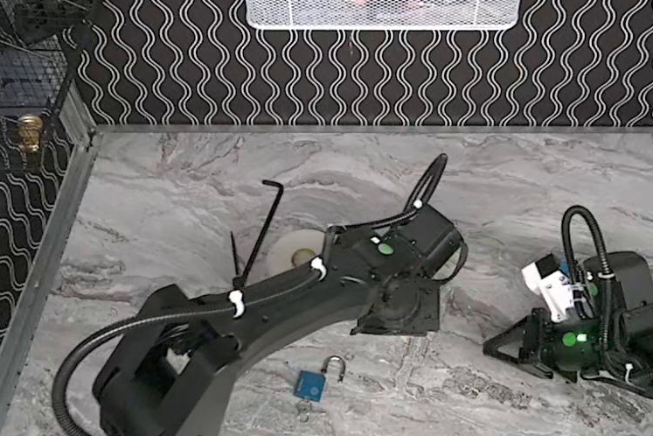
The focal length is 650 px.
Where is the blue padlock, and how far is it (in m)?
(309, 384), 0.909 m
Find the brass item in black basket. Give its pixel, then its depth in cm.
(27, 123), 82.4 cm
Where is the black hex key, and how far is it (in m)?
(270, 214), 1.098 m
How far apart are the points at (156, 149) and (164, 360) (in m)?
0.72
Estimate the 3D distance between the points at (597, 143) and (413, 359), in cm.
55.8
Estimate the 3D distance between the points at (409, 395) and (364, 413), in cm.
6.9
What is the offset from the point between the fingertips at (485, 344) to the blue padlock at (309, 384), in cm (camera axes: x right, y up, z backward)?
-23.1, -7.3, -7.7
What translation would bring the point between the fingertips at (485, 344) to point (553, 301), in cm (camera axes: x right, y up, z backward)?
7.1, 6.3, 5.4
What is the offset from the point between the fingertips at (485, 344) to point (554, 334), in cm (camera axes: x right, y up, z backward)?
6.2, 3.1, 8.7
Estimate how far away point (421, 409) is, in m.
0.90
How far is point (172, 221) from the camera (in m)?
1.10
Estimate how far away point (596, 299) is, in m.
0.70
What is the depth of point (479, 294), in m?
1.01
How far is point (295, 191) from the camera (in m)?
1.13
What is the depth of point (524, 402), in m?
0.90
